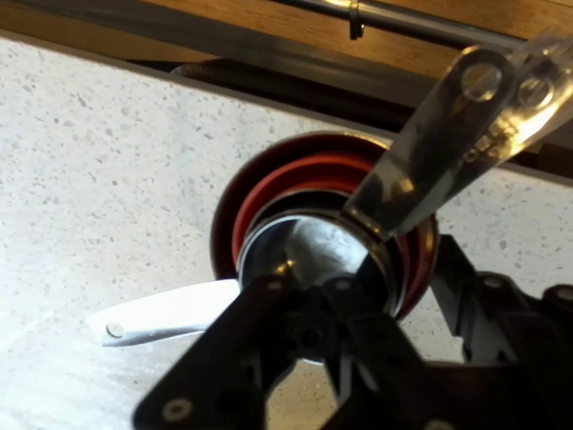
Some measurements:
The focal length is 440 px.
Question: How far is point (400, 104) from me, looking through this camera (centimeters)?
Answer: It's about 25 cm away.

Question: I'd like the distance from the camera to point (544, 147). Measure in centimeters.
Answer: I'd estimate 24 cm.

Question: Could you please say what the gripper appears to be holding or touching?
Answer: Apparently the nested metal cups

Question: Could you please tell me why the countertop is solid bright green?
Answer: The countertop isn't green; it is a pale, whitish surface with small dark speckles.

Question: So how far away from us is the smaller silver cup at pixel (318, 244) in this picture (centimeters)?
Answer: 14 cm.

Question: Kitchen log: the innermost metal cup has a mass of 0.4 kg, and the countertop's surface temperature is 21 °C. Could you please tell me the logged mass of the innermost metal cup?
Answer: The logged mass of the innermost metal cup is 0.4 kg.

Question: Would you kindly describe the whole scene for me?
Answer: A black gripper reaches in from the bottom of the view toward a stack of nested round metal cups with flat handles, some with reddish interiors. The stack sits on a pale speckled countertop. Along the top there is a wooden surface and a metal bar.

